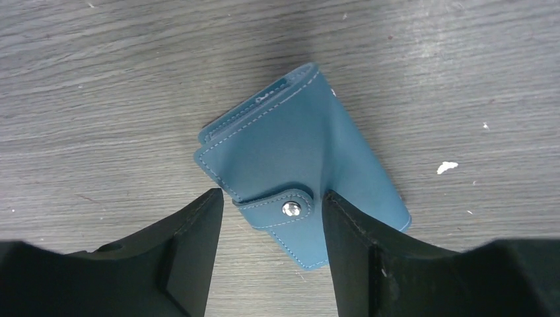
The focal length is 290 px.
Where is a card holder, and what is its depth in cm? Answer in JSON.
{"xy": [284, 151], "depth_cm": 13.3}
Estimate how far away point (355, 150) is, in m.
0.136
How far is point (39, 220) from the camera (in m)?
0.208
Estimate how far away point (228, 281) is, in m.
0.223
